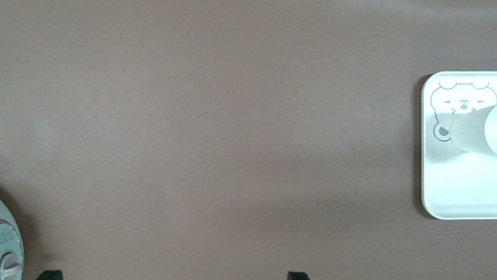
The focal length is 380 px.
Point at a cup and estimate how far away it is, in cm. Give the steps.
Pixel: (479, 130)
Edges: (479, 110), (479, 153)
Apparent size = 153 - 110 = 43 px
Actual size ≈ 5.9 cm
Distance from the camera = focal length * actual size / apparent size = 380 * 5.9 / 43 = 52.1 cm
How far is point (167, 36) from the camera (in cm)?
56.7
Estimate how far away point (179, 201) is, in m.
0.567
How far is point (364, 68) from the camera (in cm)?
56.9
